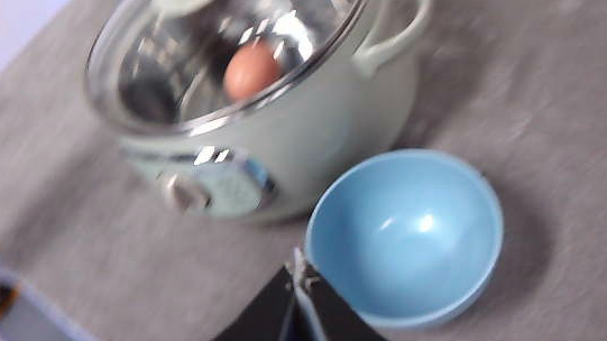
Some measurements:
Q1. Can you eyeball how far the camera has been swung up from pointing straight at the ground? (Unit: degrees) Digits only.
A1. 42

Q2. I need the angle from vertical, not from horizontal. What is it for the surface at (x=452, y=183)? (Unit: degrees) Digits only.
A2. 20

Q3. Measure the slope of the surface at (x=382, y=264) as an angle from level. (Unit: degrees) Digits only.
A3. 12

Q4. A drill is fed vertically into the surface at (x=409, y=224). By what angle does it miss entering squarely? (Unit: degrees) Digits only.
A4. 25

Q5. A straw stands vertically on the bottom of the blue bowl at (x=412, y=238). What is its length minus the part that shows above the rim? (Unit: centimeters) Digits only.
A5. 5.2

